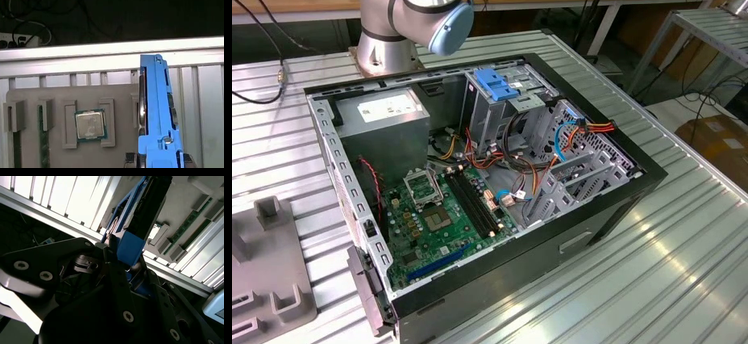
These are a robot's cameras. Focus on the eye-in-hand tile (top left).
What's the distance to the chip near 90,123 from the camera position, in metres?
Looks like 0.319 metres.
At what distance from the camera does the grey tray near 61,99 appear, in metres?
About 0.331 metres from the camera.
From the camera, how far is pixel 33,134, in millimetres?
It's roughly 336 millimetres from the lens.
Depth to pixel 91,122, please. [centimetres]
31.9 centimetres.
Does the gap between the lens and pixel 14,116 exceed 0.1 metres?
yes
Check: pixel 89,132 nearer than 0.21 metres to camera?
no
